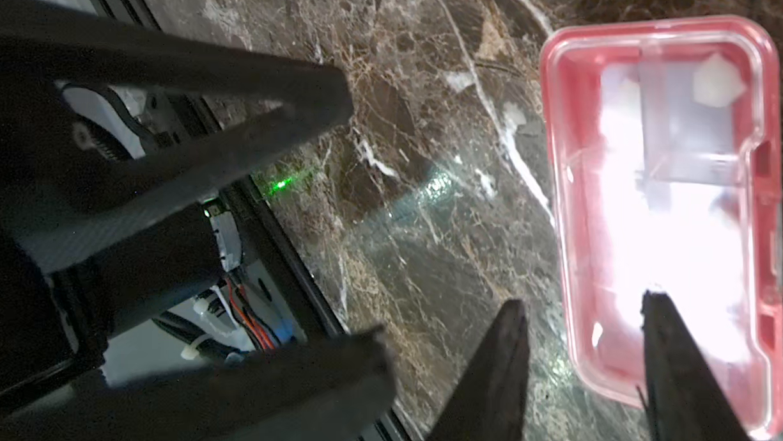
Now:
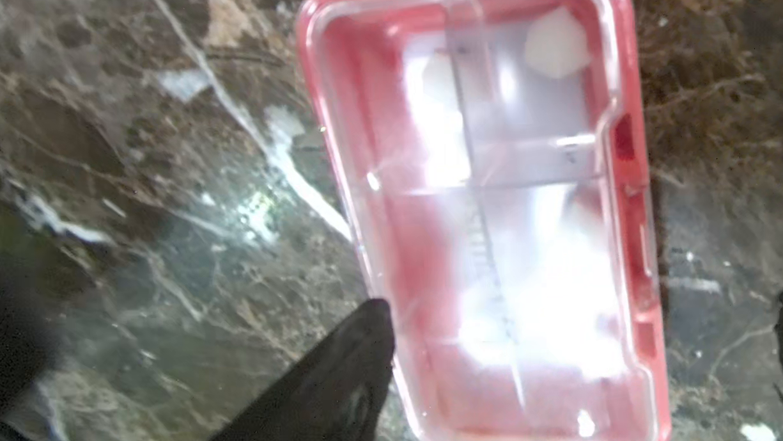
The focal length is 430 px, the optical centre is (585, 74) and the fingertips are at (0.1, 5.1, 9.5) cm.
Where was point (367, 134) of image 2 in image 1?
[571, 130]
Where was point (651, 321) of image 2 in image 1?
[773, 315]
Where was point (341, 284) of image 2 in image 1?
[531, 238]
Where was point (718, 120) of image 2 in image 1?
out of view
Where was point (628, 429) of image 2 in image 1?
[744, 407]
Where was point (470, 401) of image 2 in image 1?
[618, 345]
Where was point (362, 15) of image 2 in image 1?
[583, 49]
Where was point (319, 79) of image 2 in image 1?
[552, 88]
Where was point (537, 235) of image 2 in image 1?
[686, 222]
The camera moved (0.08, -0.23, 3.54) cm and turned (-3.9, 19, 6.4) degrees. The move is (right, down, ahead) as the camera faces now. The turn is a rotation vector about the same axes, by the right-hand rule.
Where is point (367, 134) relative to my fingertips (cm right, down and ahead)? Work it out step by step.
Match in image 1: (571, 130)
Lens distortion: small
Without the rotation = (571, 130) rotated by (3.9, -19, -6.4) degrees = (427, 113)
Disparity in x = 427 - 367 = 60 px
Pixels from centre = 427 - 585 = -158 px
Depth = (focal length · move right - pixels from centre · move ahead) / disparity = (430 · 0.08 - (-158) · 3.54) / 60 = (34.4 - (-559.32)) / 60 = 593.72 / 60 = 9.9 cm
Right of the camera = (x - centre x) · depth / focal length = (367 - 585) · 9.9 / 430 = -5.0 cm
Down from the camera = (y - centre y) · depth / focal length = (134 - 74) · 9.9 / 430 = 1.4 cm
From the fingertips = (right, down, depth) - fingertips = (-5.0, 1.4, 9.9) - (0.1, 5.1, 9.5) = (-5.1, -3.7, 0.4) cm
Would the fingertips close on that exact spot? no
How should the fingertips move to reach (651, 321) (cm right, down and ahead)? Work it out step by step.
Match in image 1: (773, 315)
Lens distortion: small
Without the rotation = (773, 315) rotated by (3.9, -19, -6.4) degrees = (637, 247)
Disparity in y = 247 - 321 = -74 px
Pixels from centre = 247 - 74 = 173 px
Depth = (focal length · move down - pixels from centre · move ahead) / disparity = (430 · (-0.23) - 173 · 3.54) / (-74) = (-98.9 - 612.42) / (-74) = -711.32 / (-74) = 9.6 cm
Right of the camera ≈ 1.5 cm
Down from the camera ≈ 5.1 cm
From the fingertips = (right, down, depth) - fingertips = (1.5, 5.1, 9.6) - (0.1, 5.1, 9.5) = (1.4, 0.0, 0.1) cm
Would the fingertips close on that exact spot? yes
